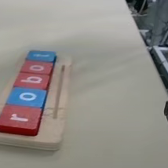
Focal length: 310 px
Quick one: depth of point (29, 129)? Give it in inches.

8.3 inches

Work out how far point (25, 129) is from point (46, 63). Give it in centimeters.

11.3 centimeters

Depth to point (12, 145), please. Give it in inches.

8.2 inches

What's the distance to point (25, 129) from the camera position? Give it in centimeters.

21.0 centimeters

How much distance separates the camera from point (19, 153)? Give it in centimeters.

20.3 centimeters

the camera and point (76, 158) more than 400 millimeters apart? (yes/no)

No

